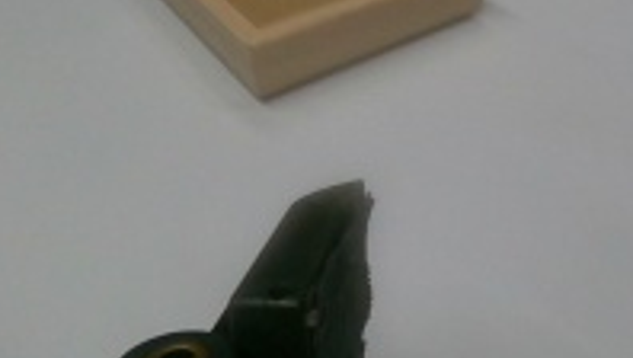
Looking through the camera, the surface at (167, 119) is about 0.294 meters away.
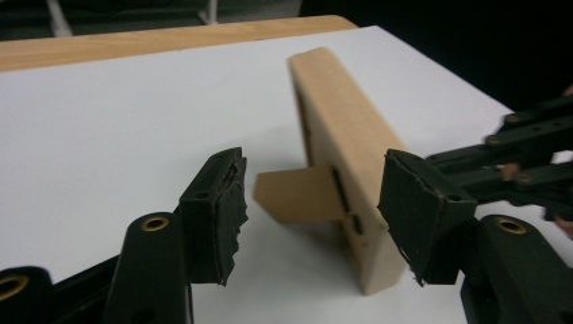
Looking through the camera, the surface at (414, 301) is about 0.211 meters away.
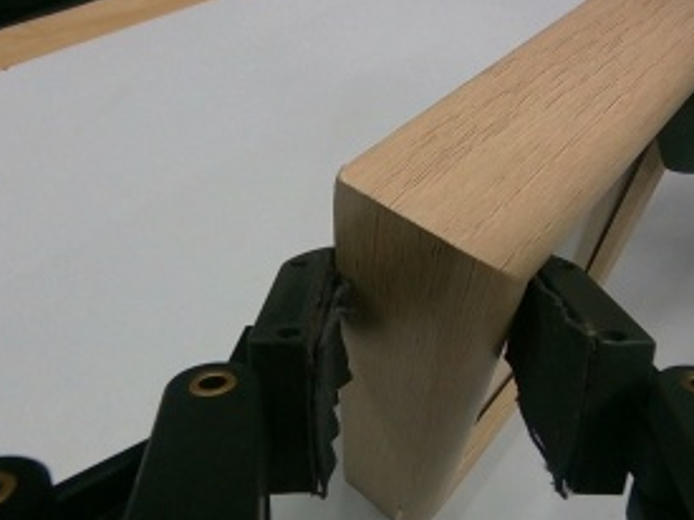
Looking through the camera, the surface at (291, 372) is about 0.074 meters away.
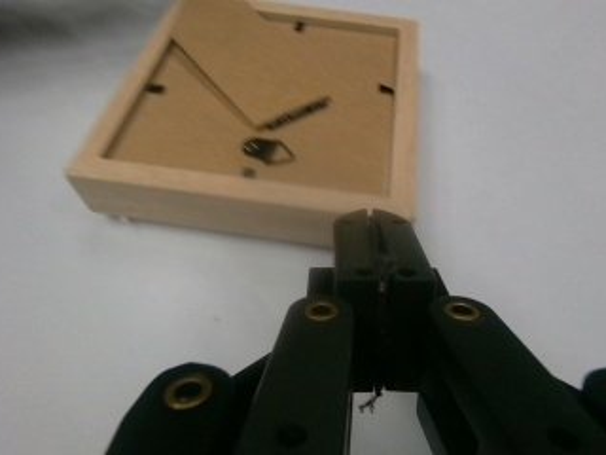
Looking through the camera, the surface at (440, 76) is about 0.222 meters away.
